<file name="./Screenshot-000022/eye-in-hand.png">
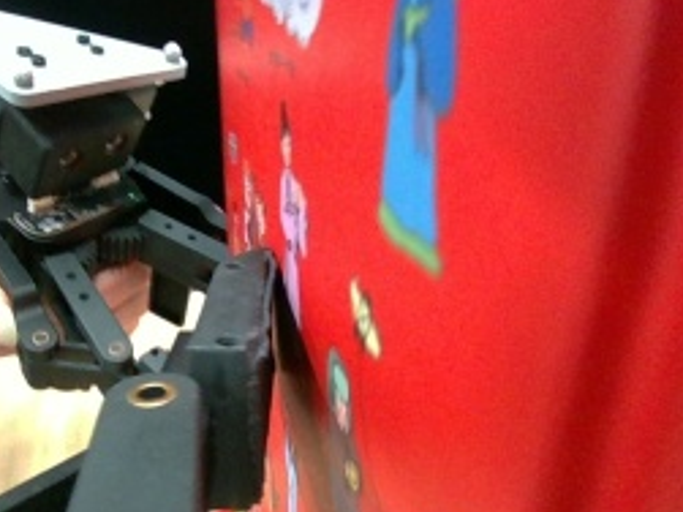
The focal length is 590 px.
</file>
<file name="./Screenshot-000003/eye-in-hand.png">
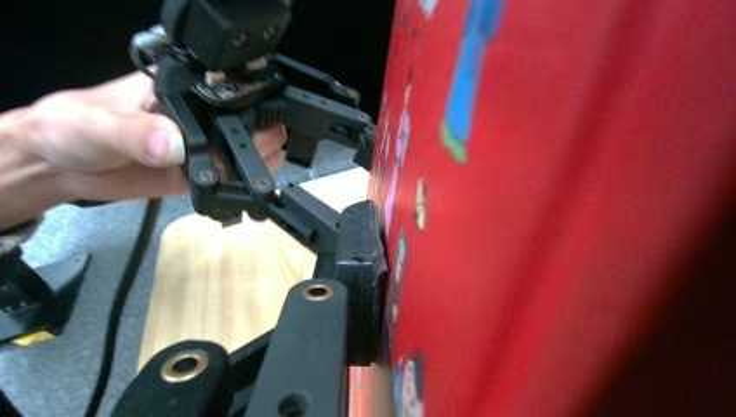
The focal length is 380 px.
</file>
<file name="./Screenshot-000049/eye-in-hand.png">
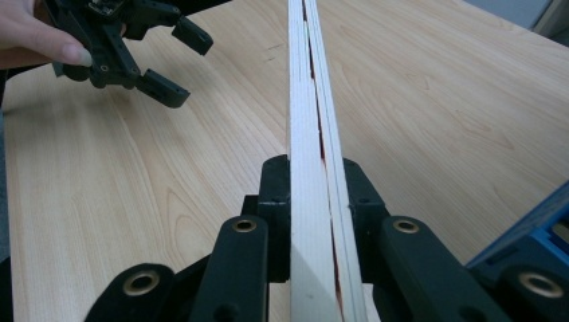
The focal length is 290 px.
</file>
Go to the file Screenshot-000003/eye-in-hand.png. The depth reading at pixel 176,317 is thirty centimetres.
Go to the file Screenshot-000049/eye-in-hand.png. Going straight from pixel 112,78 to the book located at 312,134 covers twenty-one centimetres.
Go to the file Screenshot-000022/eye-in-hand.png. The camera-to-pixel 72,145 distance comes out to nineteen centimetres.
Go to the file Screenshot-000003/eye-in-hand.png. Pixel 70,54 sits one hundred five centimetres from the camera.
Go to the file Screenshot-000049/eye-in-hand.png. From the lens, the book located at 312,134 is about nine centimetres away.
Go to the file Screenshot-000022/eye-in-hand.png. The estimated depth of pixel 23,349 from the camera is seventeen centimetres.
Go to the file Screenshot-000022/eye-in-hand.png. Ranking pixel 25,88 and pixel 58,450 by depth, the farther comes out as pixel 58,450.
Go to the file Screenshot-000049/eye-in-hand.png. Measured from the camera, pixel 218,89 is thirty-three centimetres away.
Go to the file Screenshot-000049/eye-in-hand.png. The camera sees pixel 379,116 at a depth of thirty centimetres.
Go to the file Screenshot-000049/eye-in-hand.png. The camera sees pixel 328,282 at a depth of seven centimetres.
